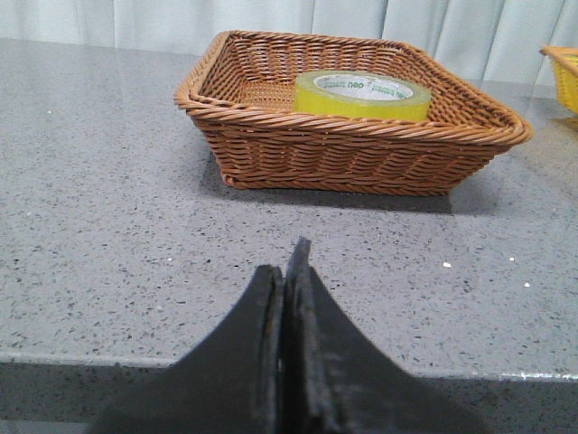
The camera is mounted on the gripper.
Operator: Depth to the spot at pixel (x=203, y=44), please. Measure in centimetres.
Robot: About 72.8 centimetres.
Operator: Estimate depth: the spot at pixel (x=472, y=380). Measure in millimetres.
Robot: About 190 millimetres.
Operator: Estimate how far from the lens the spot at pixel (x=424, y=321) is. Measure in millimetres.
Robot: About 217 millimetres.
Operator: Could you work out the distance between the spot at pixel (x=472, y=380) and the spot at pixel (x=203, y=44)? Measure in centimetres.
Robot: About 66.6 centimetres.
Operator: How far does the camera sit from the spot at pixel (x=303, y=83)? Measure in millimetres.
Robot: About 356 millimetres.
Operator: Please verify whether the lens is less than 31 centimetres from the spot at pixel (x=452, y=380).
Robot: Yes.
